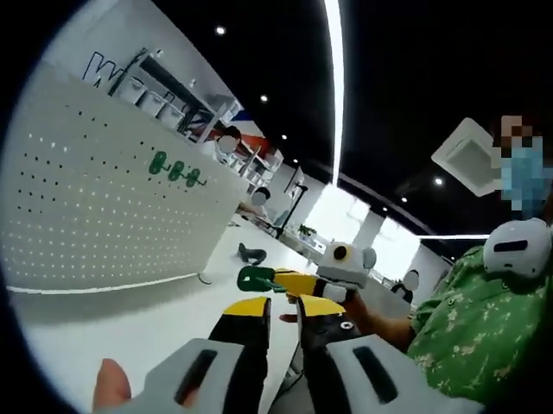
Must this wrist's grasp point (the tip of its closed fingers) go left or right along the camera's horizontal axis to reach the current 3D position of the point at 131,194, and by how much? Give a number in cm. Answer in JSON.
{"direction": "left", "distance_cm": 26.1}

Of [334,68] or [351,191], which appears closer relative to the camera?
[334,68]

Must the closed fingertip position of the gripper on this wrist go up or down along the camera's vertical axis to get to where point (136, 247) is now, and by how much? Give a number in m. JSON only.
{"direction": "down", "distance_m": 0.028}

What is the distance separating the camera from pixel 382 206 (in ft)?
17.709

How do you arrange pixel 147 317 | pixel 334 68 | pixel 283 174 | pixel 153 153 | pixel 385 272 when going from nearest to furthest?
pixel 153 153 → pixel 147 317 → pixel 334 68 → pixel 385 272 → pixel 283 174

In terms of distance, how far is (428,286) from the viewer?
14.649 ft

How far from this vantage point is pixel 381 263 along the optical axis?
5.262m

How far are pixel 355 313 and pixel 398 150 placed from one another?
336.3 cm

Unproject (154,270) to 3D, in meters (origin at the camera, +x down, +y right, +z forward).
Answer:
(0.153, -0.328, 0.374)

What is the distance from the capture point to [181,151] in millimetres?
302

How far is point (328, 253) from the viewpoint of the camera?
0.928 ft

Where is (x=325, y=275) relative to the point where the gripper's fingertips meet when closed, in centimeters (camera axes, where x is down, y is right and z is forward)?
(5.0, 7.2, 14.5)

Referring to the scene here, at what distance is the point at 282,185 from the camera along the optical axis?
636.9 centimetres

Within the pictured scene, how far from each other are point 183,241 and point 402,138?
3186mm

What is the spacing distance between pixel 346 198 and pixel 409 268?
11.092 ft

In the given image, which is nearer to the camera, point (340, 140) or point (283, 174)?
point (340, 140)

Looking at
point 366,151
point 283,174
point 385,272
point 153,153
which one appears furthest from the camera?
point 283,174

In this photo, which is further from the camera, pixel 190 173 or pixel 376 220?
pixel 376 220

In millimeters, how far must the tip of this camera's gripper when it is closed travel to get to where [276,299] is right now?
708

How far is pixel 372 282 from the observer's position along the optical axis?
113.5 cm

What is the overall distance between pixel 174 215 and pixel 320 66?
2589 millimetres

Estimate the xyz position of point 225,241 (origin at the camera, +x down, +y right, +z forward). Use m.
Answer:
(0.184, -0.347, 1.093)

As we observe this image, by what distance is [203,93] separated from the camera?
244.3 centimetres

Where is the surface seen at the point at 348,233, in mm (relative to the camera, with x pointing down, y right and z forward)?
(722, 2253, 5769)

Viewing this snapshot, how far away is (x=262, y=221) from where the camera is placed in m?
2.292

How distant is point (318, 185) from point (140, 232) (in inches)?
249.07

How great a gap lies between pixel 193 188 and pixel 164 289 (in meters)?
0.296
